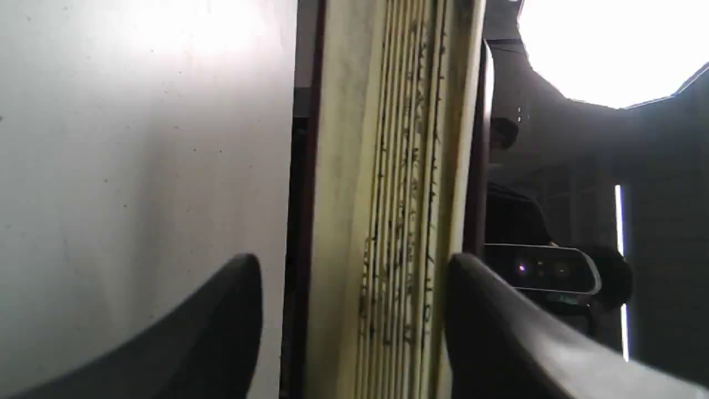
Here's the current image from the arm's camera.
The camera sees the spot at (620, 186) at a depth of 437.0 centimetres.
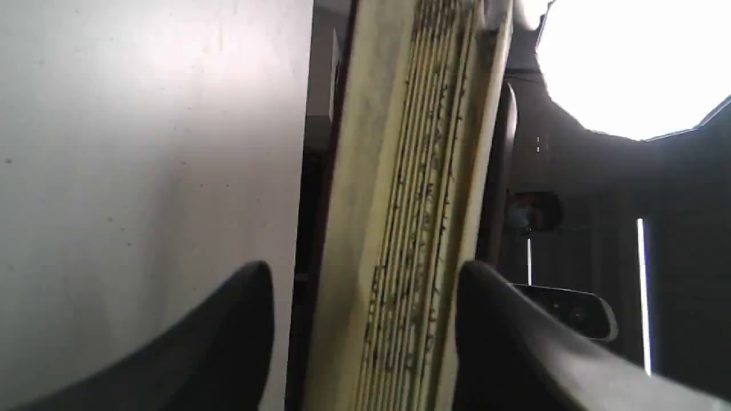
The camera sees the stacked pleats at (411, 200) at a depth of 16.0 centimetres.
